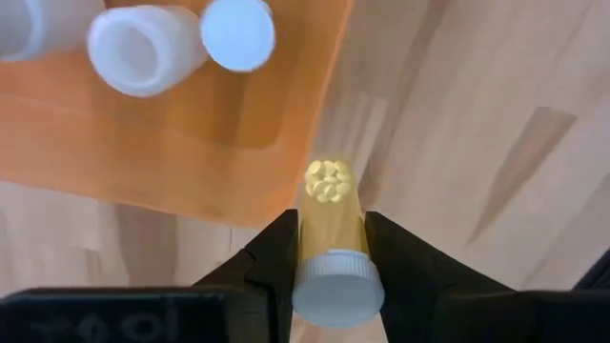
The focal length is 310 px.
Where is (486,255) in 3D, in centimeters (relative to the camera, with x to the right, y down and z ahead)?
(15.2, 7.0, 26.0)

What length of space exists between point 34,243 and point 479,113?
34.0 centimetres

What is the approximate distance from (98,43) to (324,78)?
115 mm

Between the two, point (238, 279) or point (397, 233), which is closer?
point (238, 279)

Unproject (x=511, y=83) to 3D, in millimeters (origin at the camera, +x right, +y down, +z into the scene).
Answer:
(129, -57, 193)

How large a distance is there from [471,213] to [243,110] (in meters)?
0.188

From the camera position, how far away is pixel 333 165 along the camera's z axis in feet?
0.419

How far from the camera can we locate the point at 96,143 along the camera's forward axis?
194mm

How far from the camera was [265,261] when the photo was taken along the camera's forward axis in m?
0.070

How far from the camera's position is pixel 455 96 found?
19.6 centimetres

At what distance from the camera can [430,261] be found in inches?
2.70

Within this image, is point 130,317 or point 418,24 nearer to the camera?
point 130,317

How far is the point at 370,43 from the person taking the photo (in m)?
0.180

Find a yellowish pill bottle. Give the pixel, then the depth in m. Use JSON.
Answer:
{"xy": [332, 224], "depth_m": 0.100}

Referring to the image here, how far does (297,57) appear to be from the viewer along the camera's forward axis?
0.181 meters

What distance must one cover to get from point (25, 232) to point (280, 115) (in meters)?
0.215

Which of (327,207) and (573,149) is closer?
(327,207)

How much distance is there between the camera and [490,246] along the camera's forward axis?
0.837 ft
